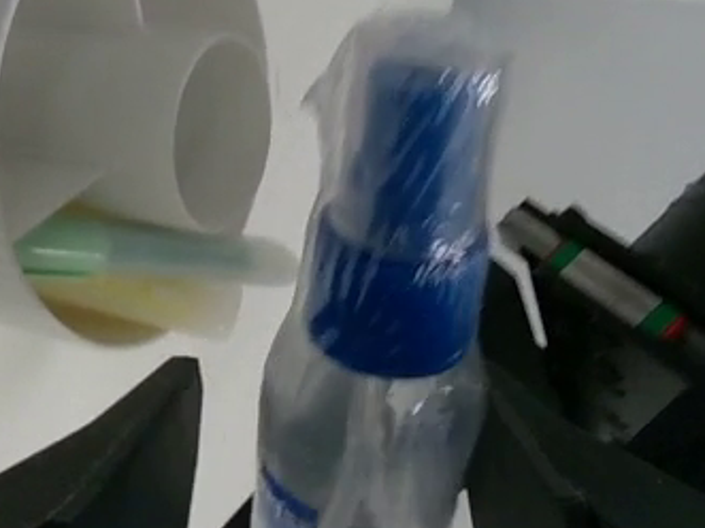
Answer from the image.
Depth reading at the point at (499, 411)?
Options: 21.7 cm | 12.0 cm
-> 12.0 cm
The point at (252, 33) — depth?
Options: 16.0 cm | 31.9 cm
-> 31.9 cm
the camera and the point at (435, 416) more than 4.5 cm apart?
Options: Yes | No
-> Yes
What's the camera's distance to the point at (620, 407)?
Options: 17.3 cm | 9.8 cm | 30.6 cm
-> 17.3 cm
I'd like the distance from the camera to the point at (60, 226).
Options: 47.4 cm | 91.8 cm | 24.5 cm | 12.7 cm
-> 24.5 cm
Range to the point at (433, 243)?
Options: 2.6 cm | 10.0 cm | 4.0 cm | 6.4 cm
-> 10.0 cm
